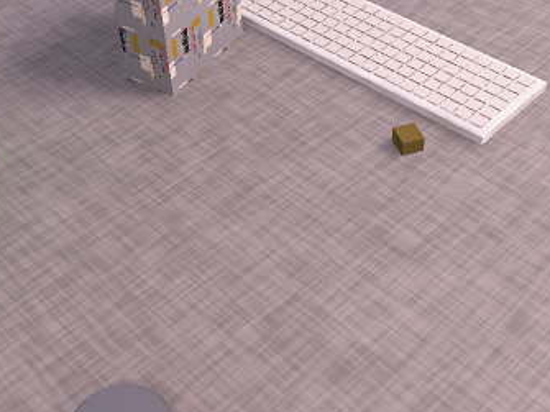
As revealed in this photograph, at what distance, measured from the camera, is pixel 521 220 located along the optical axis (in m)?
0.893

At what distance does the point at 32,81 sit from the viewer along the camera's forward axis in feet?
3.560

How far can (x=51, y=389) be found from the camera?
0.774m

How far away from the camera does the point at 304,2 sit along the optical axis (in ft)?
3.801

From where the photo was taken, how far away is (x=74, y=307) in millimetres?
836

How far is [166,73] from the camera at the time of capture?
3.387ft

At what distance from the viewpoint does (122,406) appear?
0.718m

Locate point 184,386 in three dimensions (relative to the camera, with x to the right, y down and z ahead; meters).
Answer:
(-0.076, 0.152, 0.771)

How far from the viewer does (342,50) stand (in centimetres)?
108.1

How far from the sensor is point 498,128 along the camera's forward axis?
98.6cm
